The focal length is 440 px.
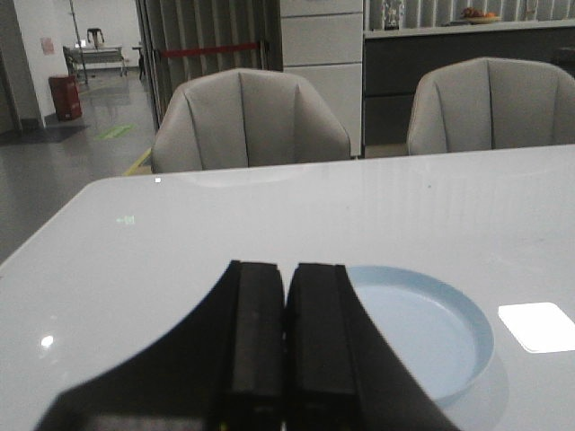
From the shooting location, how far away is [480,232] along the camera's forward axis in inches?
23.09

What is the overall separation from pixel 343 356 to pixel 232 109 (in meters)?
1.132

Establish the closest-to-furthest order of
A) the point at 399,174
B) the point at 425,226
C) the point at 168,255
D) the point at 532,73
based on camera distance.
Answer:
the point at 168,255
the point at 425,226
the point at 399,174
the point at 532,73

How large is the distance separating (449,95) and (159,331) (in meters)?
0.920

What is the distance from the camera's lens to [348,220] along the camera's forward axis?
0.646m

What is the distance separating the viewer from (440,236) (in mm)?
579

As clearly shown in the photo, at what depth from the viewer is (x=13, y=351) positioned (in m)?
0.404

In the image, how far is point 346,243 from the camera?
57.4 centimetres

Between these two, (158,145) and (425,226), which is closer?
(425,226)

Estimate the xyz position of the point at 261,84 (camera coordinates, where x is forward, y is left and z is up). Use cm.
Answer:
(117.0, 7.0, 29.4)

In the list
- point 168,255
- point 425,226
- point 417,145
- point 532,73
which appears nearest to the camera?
point 168,255

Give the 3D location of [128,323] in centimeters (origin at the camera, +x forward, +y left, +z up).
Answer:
(43.6, 15.8, -12.6)

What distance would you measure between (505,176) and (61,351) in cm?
73.3

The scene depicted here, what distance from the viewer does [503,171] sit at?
2.696 feet

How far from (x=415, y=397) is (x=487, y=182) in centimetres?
77.1

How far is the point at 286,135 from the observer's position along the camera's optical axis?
1162 millimetres

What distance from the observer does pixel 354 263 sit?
52.5 cm

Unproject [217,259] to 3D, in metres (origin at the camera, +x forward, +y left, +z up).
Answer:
(0.553, 0.088, -0.080)

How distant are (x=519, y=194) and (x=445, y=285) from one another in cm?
35.6

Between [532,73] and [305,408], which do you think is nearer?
[305,408]

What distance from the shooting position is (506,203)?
676mm

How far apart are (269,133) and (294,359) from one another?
1.110 meters
